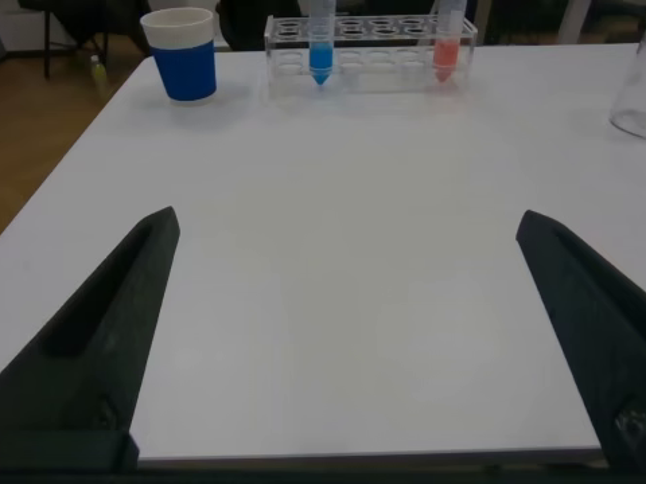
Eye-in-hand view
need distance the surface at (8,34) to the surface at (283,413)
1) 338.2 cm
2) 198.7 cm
1) 338.2 cm
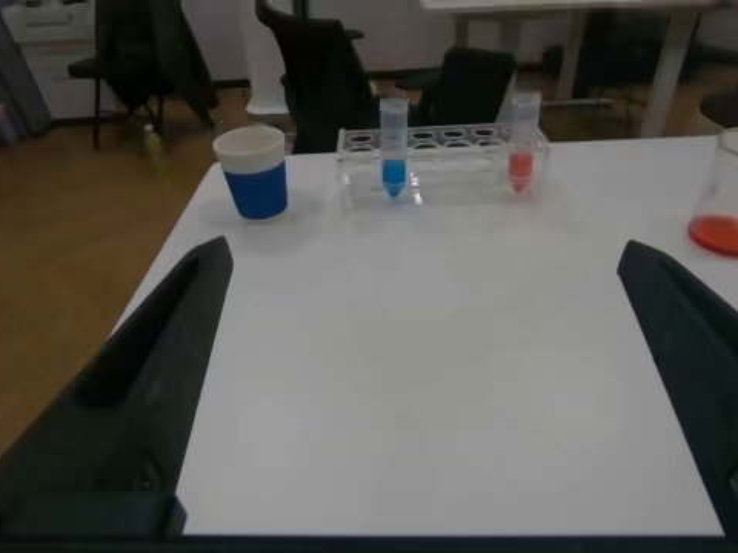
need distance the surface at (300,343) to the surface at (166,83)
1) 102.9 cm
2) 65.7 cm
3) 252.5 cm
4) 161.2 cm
3) 252.5 cm
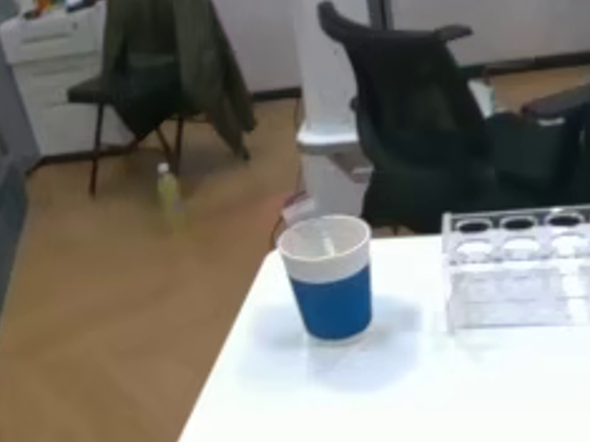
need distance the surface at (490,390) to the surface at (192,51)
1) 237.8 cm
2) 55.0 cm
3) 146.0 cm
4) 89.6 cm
1) 237.8 cm
